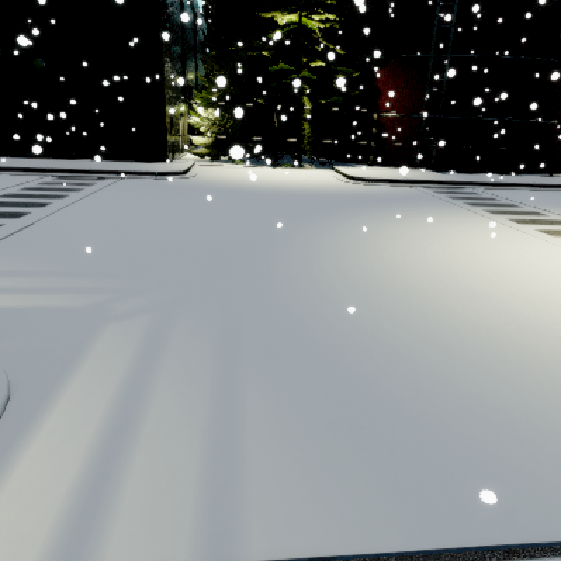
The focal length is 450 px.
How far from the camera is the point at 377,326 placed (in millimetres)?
5774

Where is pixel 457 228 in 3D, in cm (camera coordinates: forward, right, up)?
(1171, 466, 136)

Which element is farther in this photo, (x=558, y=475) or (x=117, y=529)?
(x=558, y=475)

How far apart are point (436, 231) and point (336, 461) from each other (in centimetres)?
900

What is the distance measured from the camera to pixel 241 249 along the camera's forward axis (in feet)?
29.5

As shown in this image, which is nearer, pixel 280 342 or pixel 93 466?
pixel 93 466

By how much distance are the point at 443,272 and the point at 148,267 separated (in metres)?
5.22

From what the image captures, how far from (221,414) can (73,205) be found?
1058 cm

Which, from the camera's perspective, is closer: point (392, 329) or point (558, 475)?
point (558, 475)

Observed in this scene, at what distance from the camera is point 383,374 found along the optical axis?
466 centimetres

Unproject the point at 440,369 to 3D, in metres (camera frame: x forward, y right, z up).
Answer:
(4.81, 1.73, -0.96)

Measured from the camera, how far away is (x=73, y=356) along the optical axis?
4.82 m

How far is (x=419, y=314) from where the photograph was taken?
6220 millimetres

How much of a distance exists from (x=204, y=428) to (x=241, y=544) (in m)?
1.17

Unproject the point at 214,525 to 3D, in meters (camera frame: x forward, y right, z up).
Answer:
(2.88, -0.42, -1.56)

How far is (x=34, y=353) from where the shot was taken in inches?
191

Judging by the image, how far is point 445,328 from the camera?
5.80m

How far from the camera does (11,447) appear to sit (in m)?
3.48

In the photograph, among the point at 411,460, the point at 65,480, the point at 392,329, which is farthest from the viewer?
the point at 392,329

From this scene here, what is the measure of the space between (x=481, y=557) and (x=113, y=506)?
236 cm

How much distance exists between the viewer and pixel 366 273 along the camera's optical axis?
787 cm

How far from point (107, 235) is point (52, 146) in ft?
49.7

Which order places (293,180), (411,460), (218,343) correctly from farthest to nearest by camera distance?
(293,180) > (218,343) > (411,460)
